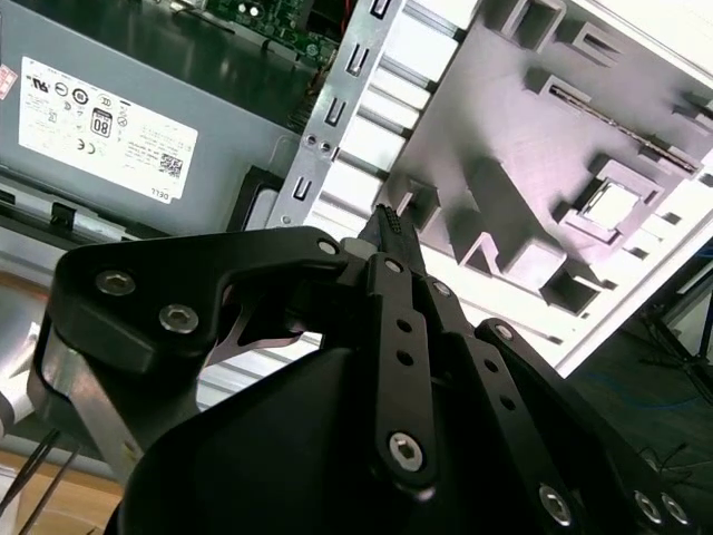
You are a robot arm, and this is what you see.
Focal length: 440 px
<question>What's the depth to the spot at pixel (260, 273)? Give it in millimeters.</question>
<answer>99 millimeters.</answer>
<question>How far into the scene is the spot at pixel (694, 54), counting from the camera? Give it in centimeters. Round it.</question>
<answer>That's 31 centimeters.</answer>
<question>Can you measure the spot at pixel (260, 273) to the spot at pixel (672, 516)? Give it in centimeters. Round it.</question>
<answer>About 9 centimeters.</answer>
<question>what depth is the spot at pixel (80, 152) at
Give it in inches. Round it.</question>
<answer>I'd estimate 8 inches.</answer>
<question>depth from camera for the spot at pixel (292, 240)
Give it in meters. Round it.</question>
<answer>0.12 meters, roughly.</answer>
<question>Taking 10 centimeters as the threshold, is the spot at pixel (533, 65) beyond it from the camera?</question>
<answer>Yes</answer>
